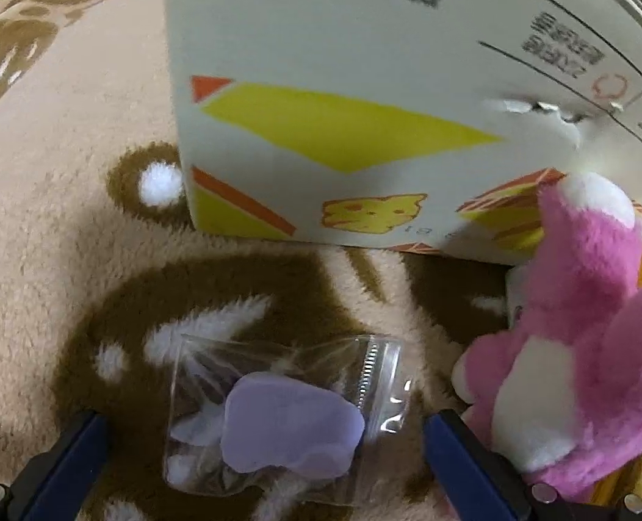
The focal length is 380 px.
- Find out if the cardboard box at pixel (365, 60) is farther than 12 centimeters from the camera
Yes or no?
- No.
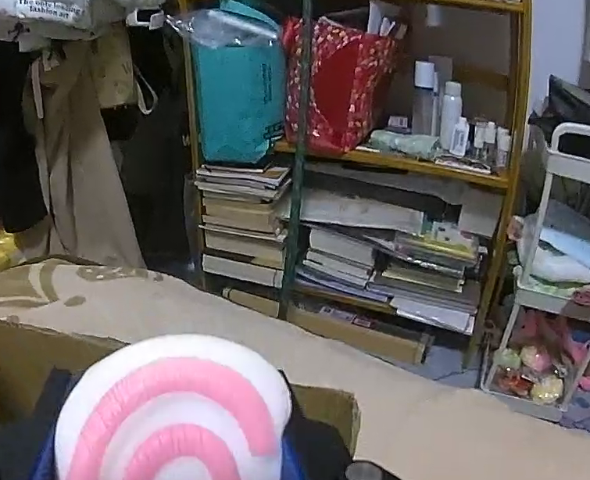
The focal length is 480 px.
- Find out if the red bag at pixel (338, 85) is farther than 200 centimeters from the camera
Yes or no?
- No.
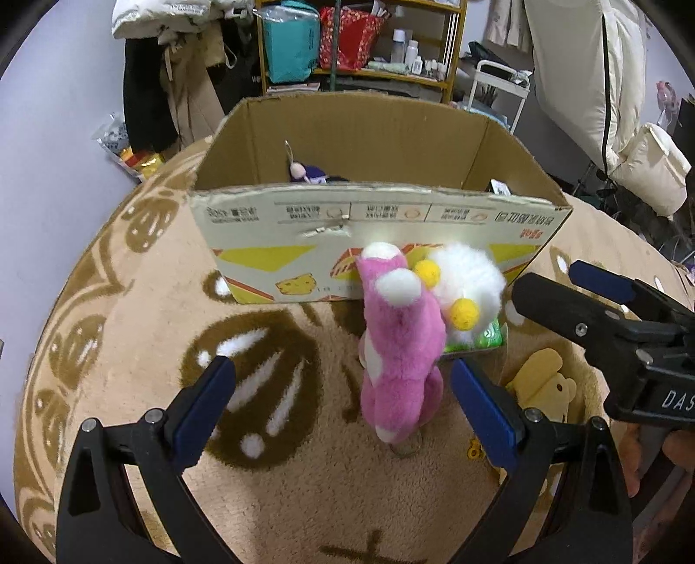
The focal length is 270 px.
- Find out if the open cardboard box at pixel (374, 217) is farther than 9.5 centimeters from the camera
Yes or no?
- Yes.
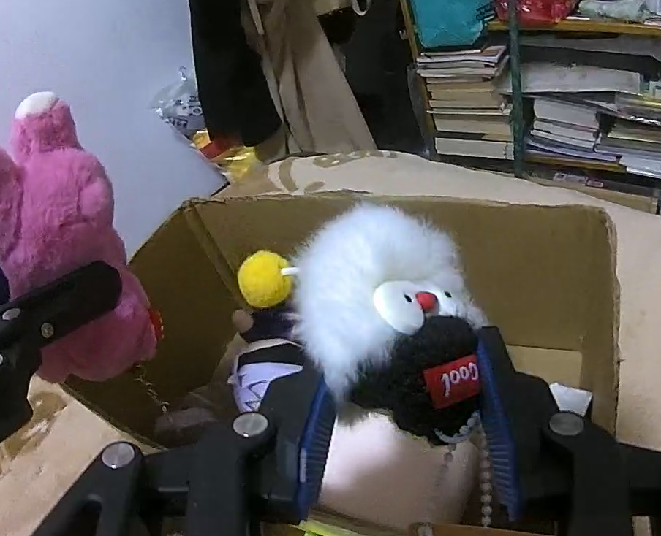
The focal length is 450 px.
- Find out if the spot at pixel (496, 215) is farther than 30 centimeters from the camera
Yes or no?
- No.
